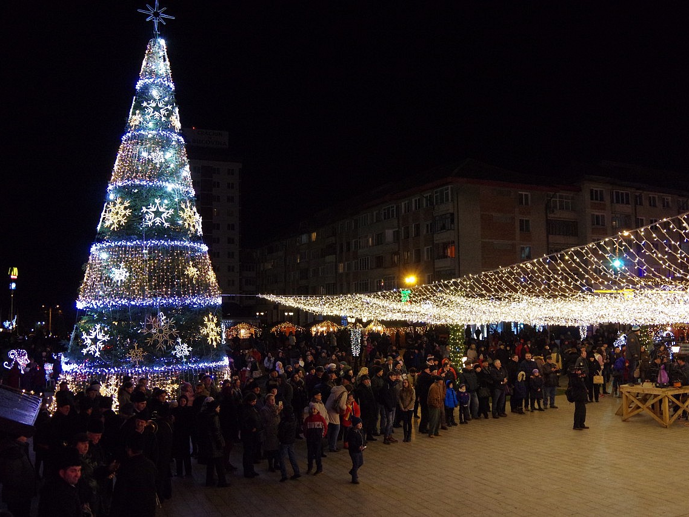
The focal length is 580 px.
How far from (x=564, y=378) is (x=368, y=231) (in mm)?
32326

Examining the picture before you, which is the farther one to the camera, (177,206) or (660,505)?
(177,206)

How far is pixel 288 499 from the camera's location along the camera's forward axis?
8.18m

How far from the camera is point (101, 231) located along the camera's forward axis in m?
15.7

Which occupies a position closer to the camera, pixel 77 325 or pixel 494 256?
pixel 77 325

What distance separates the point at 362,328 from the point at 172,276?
23.8m

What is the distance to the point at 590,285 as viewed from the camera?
3375cm

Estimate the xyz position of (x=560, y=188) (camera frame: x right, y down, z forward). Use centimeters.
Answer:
(1703, -553, 4535)

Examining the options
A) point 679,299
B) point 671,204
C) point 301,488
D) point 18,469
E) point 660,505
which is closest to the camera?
point 18,469

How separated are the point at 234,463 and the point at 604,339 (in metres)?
26.8

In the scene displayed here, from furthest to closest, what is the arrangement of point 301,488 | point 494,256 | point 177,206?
point 494,256, point 177,206, point 301,488

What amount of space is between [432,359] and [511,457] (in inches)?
208

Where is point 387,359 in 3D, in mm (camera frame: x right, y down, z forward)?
(1162, 2732, 15642)

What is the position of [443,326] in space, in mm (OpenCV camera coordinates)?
(7110, 4888, 41631)

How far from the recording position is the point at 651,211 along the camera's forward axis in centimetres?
5034

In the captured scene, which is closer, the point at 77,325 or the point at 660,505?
the point at 660,505

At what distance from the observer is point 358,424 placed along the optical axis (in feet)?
30.3

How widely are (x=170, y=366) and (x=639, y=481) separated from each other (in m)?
11.1

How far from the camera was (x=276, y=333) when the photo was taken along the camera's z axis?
117ft

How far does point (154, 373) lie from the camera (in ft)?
49.5

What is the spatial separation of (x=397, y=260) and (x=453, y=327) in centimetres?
2672

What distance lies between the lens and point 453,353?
2202 centimetres

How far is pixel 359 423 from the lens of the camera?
364 inches
